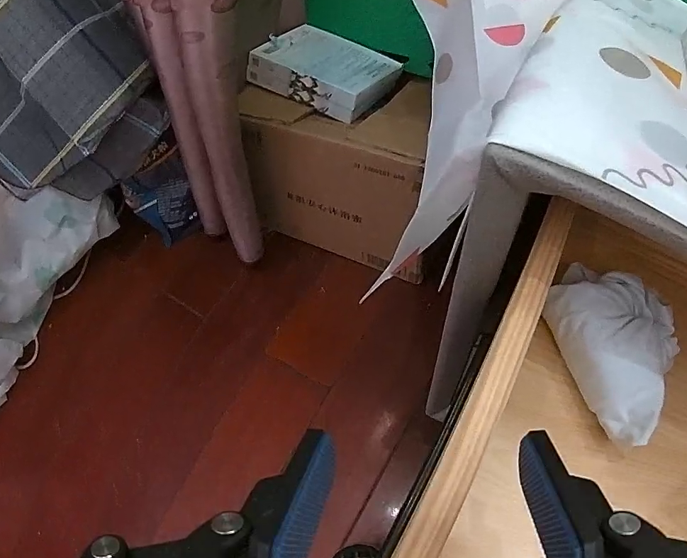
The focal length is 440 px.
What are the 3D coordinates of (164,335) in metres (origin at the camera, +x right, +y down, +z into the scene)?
(-0.295, 0.083, 0.668)

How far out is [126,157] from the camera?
0.575 meters

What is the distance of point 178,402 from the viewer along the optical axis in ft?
1.982

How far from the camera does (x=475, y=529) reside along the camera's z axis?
0.197 meters

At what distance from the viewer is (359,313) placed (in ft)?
2.145

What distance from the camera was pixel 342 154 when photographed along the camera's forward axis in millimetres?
518

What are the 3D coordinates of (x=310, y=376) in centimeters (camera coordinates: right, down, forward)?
(-4.9, 13.6, 60.6)

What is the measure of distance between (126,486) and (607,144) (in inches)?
26.95

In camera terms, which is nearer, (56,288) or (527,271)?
(527,271)

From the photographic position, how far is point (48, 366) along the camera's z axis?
66.1 centimetres

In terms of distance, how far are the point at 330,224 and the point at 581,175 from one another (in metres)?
0.517

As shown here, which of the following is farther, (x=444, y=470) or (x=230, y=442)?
(x=230, y=442)

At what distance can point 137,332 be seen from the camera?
67.8 centimetres

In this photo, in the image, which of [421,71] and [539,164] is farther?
[421,71]

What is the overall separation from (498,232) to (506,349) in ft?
0.184

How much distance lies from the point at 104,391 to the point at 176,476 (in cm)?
19.9

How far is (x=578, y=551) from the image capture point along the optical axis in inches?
2.31

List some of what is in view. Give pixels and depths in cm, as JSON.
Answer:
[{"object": "red wood floor", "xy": [147, 398], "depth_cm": 61.2}, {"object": "tissue box", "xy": [325, 72], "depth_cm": 53.7}, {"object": "cardboard carton", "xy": [332, 173], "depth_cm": 55.2}, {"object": "curtain", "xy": [198, 30], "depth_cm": 34.1}, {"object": "white bundled underwear", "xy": [615, 342], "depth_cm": 20.4}]
